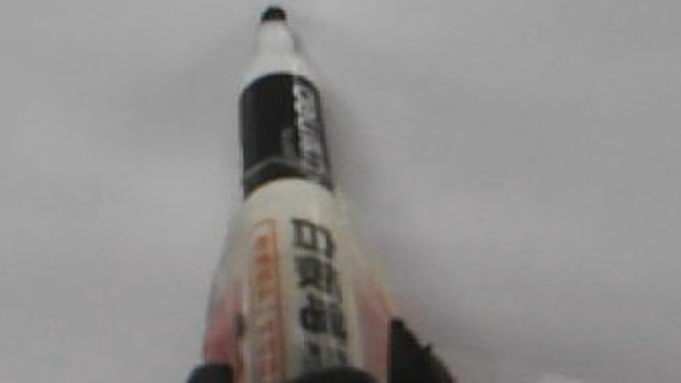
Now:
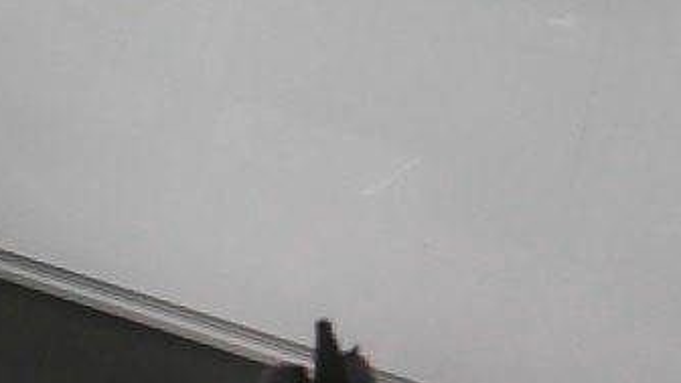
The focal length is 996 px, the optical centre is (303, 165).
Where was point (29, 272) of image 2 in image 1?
out of view
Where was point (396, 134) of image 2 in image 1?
out of view
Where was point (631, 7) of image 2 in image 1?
out of view
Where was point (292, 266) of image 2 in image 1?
out of view
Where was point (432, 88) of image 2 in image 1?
out of view
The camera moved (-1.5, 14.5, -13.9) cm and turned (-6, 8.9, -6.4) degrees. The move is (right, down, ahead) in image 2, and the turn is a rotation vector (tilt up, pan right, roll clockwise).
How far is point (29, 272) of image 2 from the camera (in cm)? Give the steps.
Same point in image 1: out of view, so can't triangulate
Estimated depth ≈ 51.0 cm
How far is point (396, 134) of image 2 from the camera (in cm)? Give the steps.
Same point in image 1: out of view, so can't triangulate
Estimated depth ≈ 41.7 cm
